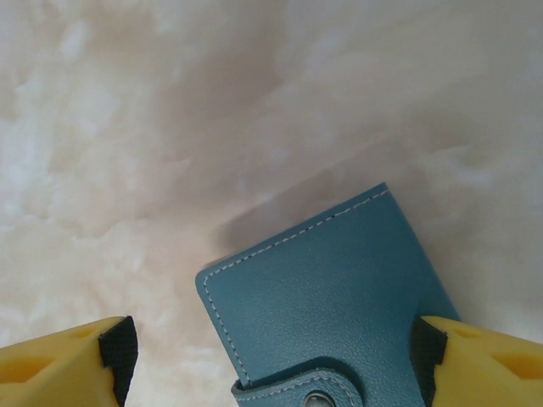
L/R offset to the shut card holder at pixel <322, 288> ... 0.6 inches to the right.
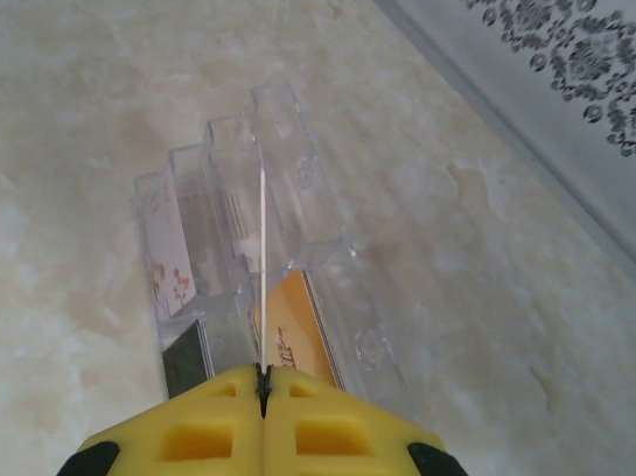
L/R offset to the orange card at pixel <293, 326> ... 0.5 inches to the right.
